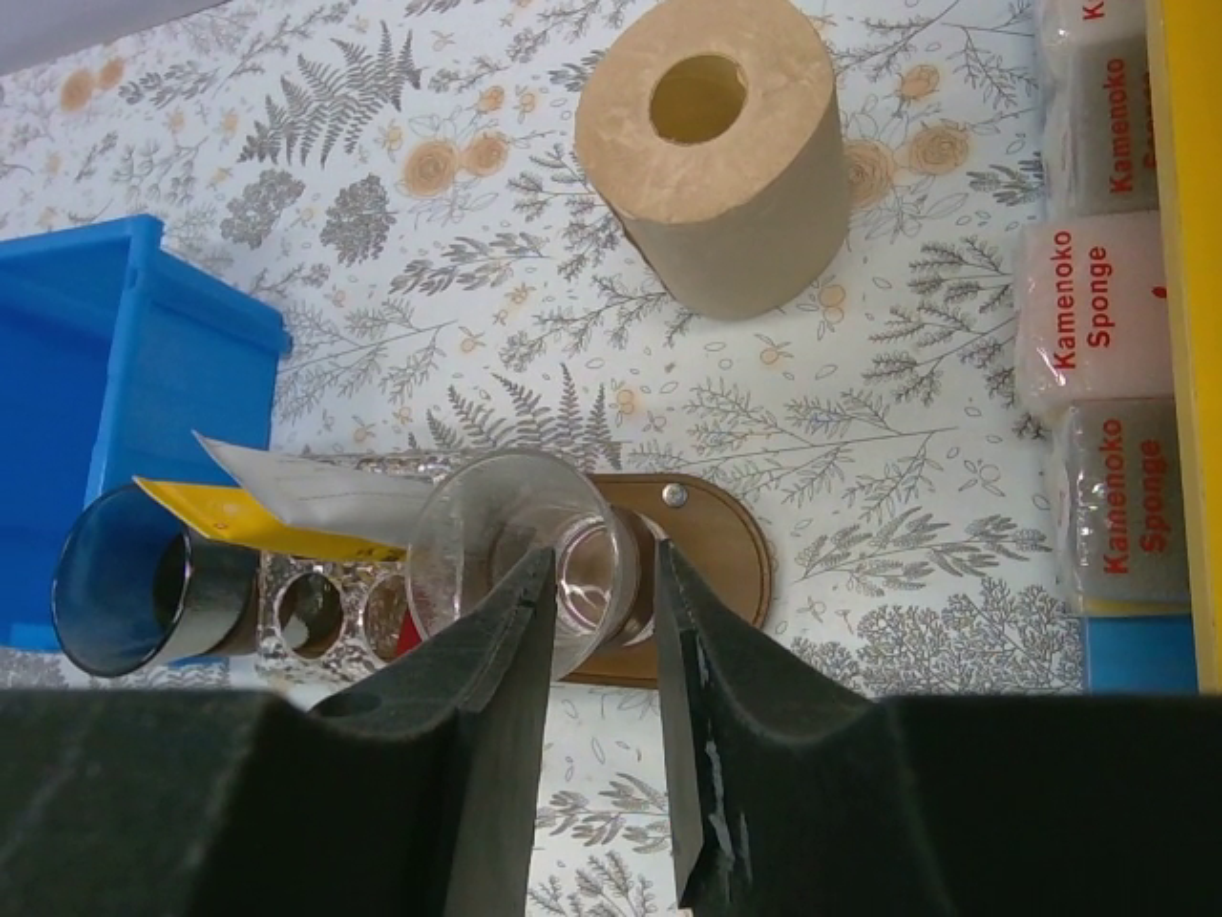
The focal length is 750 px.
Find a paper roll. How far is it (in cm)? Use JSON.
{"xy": [711, 148], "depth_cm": 29.1}
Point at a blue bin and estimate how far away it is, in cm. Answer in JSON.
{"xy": [134, 352], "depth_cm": 38.5}
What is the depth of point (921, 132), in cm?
37.2
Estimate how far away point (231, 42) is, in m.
0.568
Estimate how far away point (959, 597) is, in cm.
33.0
